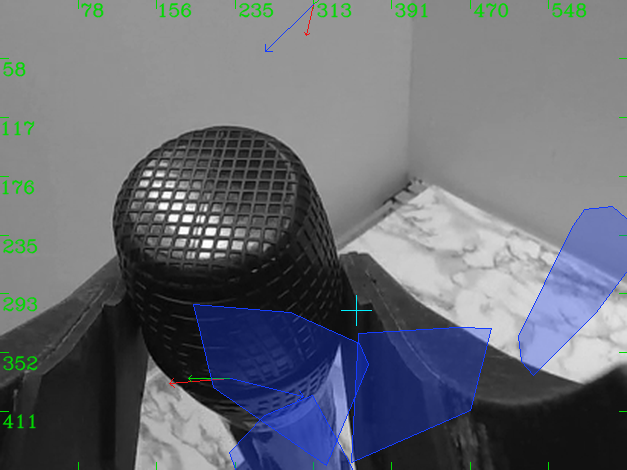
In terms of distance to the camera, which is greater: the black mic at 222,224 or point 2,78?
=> Point 2,78
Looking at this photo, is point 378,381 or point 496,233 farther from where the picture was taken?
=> Point 496,233
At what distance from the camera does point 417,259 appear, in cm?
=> Approx. 79.2 cm
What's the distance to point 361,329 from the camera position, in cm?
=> Approx. 10.8 cm
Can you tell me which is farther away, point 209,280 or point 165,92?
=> Point 165,92
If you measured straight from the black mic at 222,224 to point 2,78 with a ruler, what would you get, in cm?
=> Approx. 43.5 cm
